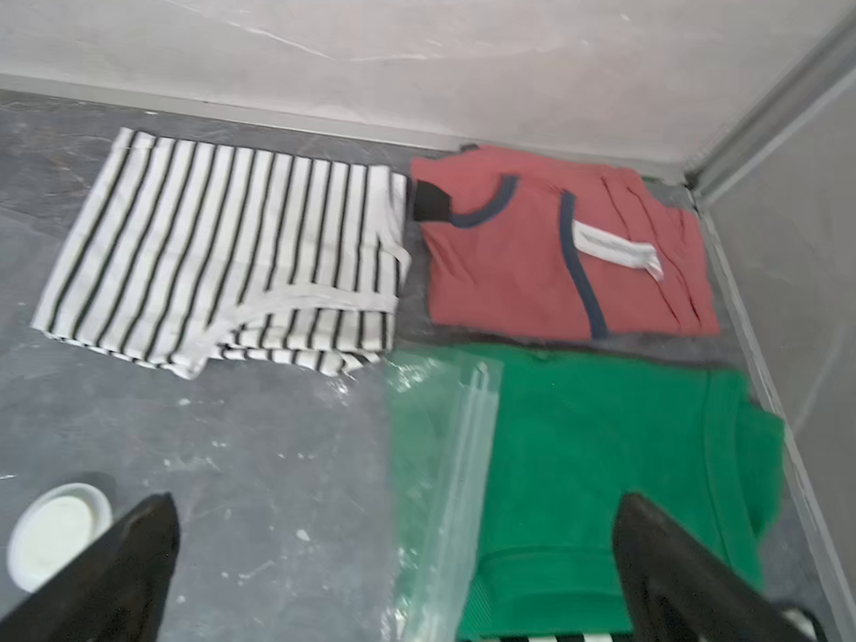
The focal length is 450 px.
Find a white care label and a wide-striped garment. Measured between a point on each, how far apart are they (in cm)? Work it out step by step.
White care label: pixel (635, 255), depth ≈ 43.1 cm
Wide-striped garment: pixel (232, 252), depth ≈ 38.2 cm
Difference in the image plane ≈ 36.5 cm
Depth difference = 43.1 - 38.2 = 4.9 cm
Total distance = √(difference in the image plane² + depth difference²) = √(36.5² + 4.9²) = 36.8 cm
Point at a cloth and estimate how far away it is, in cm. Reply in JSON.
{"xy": [527, 218], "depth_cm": 43.0}
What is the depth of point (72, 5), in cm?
40.2
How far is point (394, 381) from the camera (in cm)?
35.3
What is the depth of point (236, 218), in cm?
39.8
